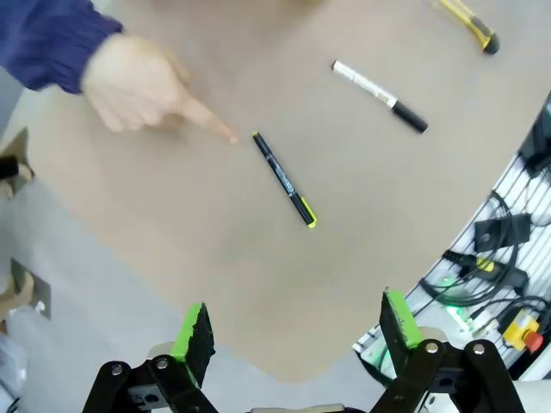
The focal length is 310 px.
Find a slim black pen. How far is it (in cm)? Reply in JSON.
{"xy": [284, 180], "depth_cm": 36.2}
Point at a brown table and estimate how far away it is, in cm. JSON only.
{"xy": [216, 259], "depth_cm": 39.7}
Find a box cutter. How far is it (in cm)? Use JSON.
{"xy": [469, 24], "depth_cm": 31.0}
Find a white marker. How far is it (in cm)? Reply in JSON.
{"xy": [379, 96], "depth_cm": 34.2}
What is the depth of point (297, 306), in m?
0.402
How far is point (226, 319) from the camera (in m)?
0.414
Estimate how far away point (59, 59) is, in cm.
19.6
